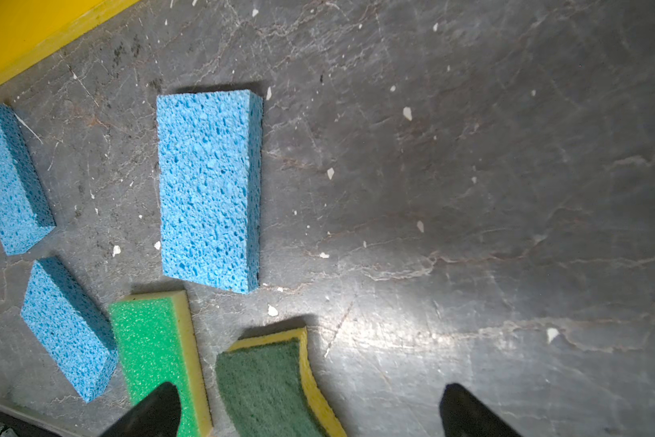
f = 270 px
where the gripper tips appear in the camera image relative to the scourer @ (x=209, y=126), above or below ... below
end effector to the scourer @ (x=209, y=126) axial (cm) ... 12
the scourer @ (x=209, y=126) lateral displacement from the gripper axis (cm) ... 6 left
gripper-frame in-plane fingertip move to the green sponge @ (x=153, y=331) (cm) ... 12 left / 7 down
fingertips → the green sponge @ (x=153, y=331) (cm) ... 17
